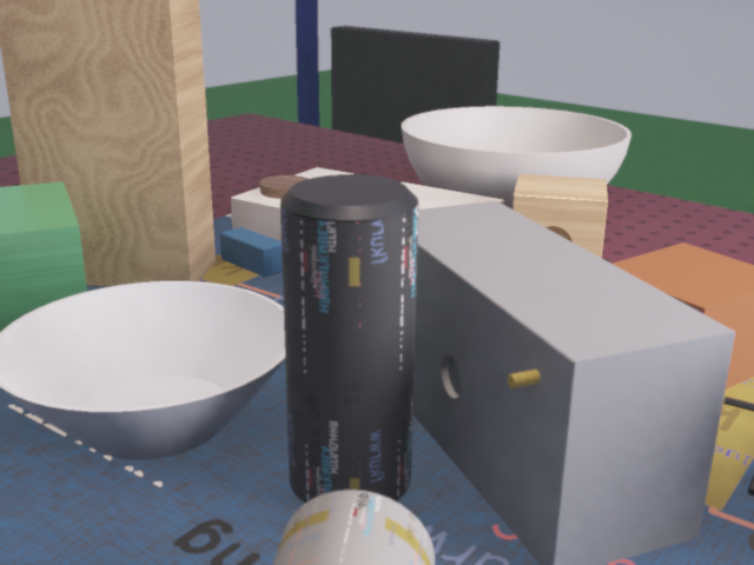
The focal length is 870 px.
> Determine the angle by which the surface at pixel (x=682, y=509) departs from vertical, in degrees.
about 0 degrees
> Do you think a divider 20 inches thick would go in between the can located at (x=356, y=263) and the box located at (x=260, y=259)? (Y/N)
N
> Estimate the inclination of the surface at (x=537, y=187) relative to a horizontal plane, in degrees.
about 0 degrees
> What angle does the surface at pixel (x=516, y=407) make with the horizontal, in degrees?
about 90 degrees
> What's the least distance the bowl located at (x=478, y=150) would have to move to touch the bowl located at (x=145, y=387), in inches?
about 10 inches
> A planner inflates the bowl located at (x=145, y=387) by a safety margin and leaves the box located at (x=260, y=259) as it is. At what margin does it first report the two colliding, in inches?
about 5 inches
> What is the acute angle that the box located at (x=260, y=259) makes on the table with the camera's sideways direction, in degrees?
about 45 degrees
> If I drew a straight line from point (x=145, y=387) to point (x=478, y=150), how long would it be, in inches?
about 13 inches
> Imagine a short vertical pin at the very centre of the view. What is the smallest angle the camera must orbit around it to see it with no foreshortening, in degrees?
about 22 degrees
